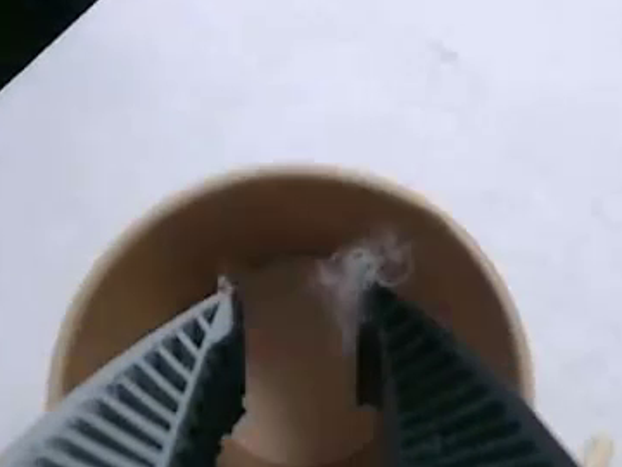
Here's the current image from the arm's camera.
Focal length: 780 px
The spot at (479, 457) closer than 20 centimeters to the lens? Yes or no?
yes
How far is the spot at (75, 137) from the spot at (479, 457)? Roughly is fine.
34 centimeters
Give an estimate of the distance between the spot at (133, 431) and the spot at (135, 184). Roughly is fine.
29 centimeters
